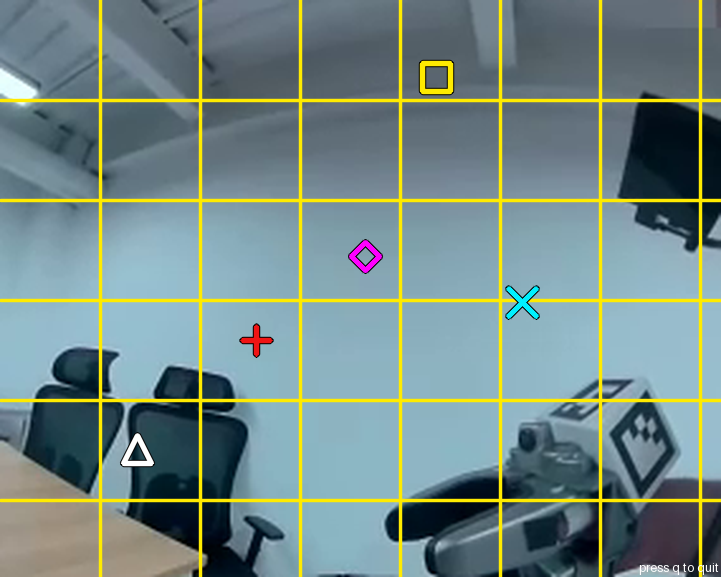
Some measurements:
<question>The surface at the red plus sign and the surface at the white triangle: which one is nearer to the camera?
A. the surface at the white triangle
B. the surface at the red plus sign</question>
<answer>A</answer>
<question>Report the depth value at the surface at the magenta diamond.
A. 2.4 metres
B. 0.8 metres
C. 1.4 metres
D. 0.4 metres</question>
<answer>C</answer>
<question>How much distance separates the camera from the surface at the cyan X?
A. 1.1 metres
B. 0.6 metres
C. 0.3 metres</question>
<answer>A</answer>
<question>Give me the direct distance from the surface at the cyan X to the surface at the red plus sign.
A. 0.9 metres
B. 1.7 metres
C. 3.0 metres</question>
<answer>A</answer>
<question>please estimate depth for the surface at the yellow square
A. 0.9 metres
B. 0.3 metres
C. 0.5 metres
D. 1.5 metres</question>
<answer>D</answer>
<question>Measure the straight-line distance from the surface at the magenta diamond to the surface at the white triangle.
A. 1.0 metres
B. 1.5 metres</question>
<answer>A</answer>
